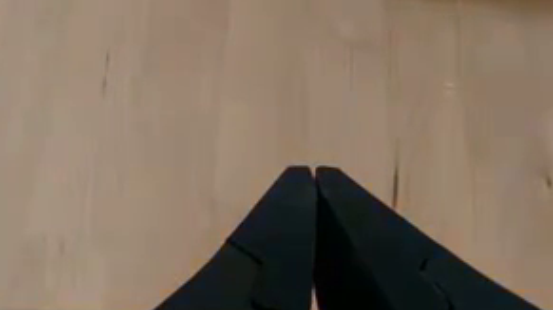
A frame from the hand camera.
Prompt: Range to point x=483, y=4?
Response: About 38.7 cm from the camera.

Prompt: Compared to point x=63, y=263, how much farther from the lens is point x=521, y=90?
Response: 6.0 cm behind.

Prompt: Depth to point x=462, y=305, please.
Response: About 6.3 cm.

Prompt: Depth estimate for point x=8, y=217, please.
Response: 31.3 cm.

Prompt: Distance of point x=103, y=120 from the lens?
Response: It's 33.5 cm away.

